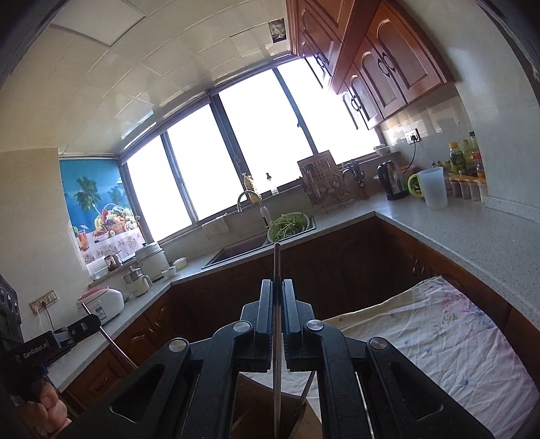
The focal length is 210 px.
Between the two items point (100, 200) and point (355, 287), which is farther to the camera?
point (100, 200)

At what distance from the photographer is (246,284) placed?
1.27 m

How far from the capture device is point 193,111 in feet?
5.69

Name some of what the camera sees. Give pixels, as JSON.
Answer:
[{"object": "wooden holder", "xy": [304, 422]}]

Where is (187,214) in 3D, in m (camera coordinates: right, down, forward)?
(-0.896, -0.174, 2.020)

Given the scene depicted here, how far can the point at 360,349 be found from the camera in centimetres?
6.4

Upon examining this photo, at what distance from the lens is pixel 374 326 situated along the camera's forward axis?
38.4 cm

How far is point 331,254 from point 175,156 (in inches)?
71.56

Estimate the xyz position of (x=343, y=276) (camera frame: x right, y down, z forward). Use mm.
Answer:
(412, 267, 1178)

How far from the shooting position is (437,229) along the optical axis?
1.741 ft

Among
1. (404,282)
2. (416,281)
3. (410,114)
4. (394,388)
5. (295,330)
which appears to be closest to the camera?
(394,388)

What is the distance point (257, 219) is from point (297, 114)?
1020mm

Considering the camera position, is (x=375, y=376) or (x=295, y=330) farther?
(x=295, y=330)

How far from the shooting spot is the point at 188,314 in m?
1.40

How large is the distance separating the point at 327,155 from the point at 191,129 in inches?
54.34

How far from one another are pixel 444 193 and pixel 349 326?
2.282 ft

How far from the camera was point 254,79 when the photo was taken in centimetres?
162.6

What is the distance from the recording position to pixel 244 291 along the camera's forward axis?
4.205 ft
